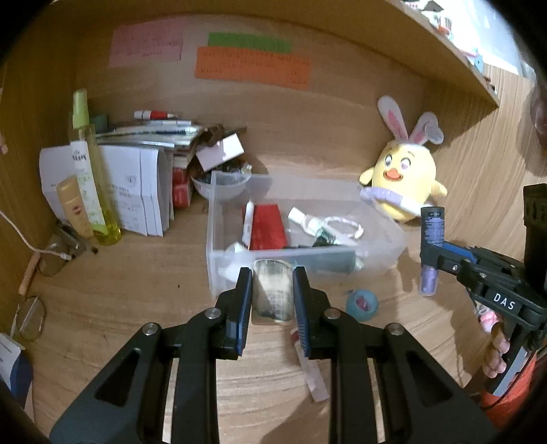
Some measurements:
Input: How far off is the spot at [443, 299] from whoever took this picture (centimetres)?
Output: 25.4 cm or so.
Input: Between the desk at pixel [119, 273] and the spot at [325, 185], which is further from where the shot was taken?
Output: Probably the spot at [325, 185].
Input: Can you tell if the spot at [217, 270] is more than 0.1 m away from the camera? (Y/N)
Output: Y.
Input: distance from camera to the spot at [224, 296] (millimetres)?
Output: 93 mm or so.
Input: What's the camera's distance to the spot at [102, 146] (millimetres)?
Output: 185 mm, roughly.
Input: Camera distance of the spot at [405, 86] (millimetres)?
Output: 345 mm or so.
